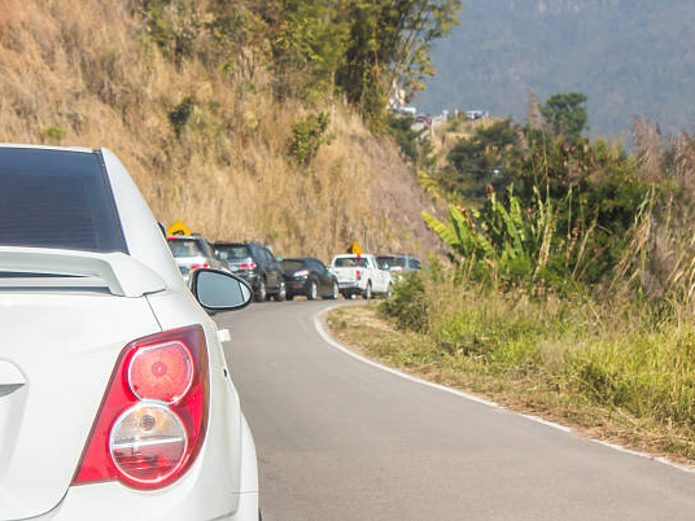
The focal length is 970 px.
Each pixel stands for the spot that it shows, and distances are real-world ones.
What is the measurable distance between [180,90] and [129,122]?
4087 mm

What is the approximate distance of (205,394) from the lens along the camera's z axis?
256cm

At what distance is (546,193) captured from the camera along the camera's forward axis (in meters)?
16.4

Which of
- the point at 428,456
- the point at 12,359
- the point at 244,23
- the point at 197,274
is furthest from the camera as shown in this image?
the point at 244,23

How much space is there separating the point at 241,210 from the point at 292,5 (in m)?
12.6

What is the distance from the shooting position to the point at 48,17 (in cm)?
3967

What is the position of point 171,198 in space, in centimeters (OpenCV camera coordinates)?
(-698, -245, 3851)

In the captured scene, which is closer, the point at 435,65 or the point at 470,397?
the point at 470,397

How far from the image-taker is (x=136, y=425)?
94.2 inches

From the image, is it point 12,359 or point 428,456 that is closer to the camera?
point 12,359

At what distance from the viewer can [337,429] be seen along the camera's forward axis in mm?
8000

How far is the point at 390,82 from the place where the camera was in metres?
56.4

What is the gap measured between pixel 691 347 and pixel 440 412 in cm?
253

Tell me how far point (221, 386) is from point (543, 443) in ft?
17.4

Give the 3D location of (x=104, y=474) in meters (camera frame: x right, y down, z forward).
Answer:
(-0.58, 0.52, 2.33)

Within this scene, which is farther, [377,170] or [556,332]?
[377,170]

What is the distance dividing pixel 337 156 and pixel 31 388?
4635 cm

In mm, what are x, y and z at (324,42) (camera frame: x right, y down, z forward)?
(-1163, -11191, 49800)

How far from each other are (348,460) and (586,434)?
7.62 feet

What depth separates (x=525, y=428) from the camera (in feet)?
27.2

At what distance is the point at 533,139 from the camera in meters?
16.7

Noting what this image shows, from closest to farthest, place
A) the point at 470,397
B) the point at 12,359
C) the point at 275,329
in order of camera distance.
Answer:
the point at 12,359 < the point at 470,397 < the point at 275,329

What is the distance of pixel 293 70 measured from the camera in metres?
48.3
